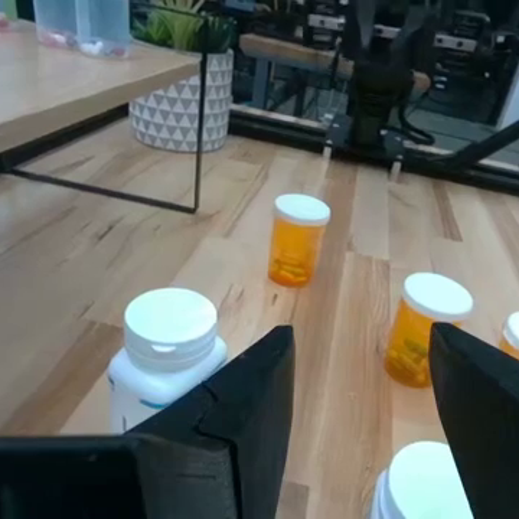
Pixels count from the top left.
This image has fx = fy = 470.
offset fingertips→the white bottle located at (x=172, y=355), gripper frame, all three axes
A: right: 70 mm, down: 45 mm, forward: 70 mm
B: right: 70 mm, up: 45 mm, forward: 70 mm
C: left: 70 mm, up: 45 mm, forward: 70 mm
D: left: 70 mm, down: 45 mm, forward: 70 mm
D: left: 70 mm, down: 45 mm, forward: 70 mm
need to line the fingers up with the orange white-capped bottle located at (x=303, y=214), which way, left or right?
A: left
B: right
A: left
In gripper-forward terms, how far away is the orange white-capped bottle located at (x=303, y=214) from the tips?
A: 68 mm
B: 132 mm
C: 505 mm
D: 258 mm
D: 258 mm
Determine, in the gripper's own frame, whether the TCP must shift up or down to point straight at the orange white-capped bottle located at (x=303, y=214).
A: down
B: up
A: down
